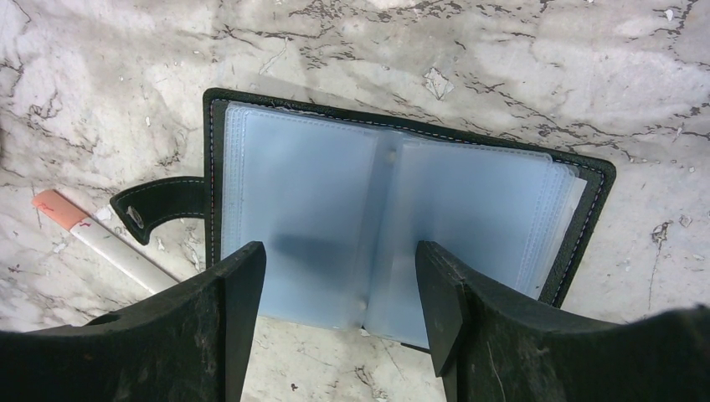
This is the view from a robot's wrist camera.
Q1. Please tell me the depth of the spot at (464, 23) as seen from the camera. (Unit: inches)
A1. 5.0

Q2. Where along the depth axis is the spot at (213, 350), counting from the camera? (Unit: inches)
A2. 3.7

Q3. In terms of distance from the camera, does the spot at (564, 44) exceed the spot at (17, 82)? (Y/N)
A3. N.

Q4. 3.1 inches: is the spot at (461, 78) farther than that from the camera? (Y/N)
A4. Y.

Q5. Which object, the spot at (254, 255) or the spot at (166, 147), has more distance to the camera?
A5. spot at (166, 147)

Q6. Say how far the spot at (254, 255) is from the spot at (461, 78). (Unit: inches)
A6. 3.9

Q7. Can you measure the spot at (17, 82) to the spot at (564, 44)? (Unit: inches)
A7. 10.6

Q8. Tell me how far it is between the spot at (213, 350) and the spot at (464, 23). (Unit: inches)
A8. 5.2

